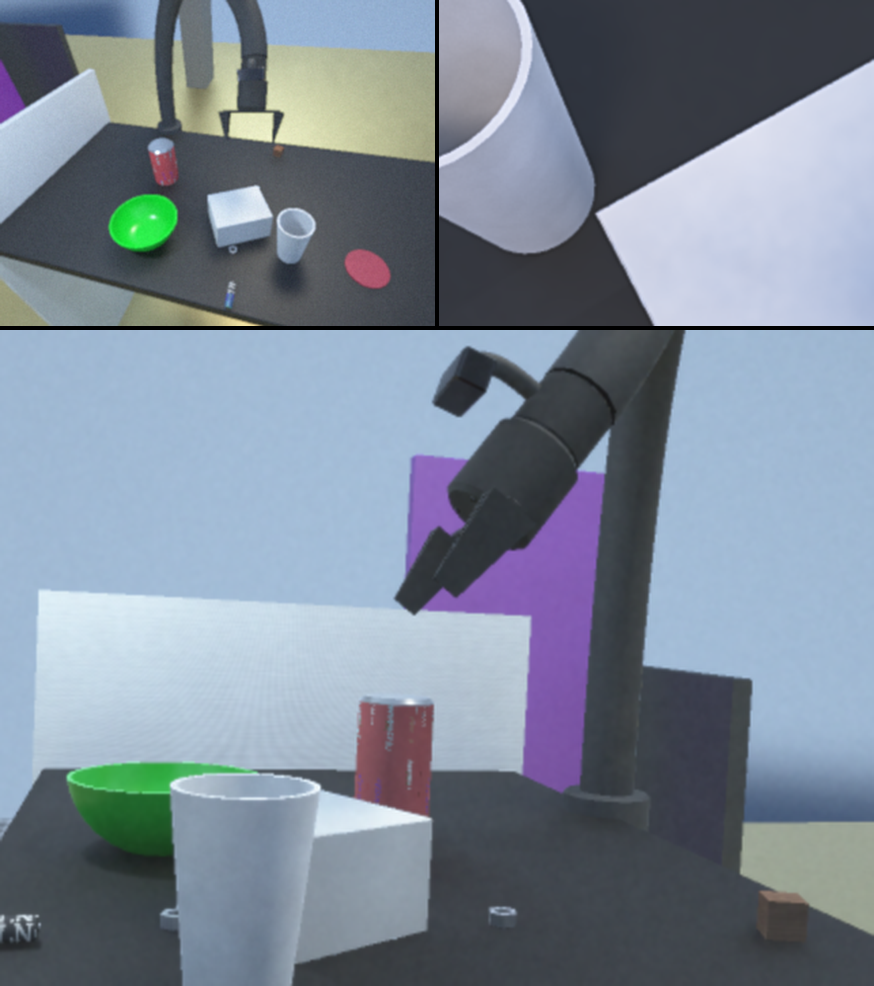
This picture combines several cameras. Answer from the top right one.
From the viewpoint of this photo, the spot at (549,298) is 0.352 meters away.
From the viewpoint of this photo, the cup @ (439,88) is 0.335 meters away.
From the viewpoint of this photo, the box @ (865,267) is 0.261 meters away.
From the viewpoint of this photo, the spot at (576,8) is 0.401 meters away.
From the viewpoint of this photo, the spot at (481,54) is 0.326 meters away.
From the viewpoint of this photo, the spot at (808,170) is 0.276 meters away.
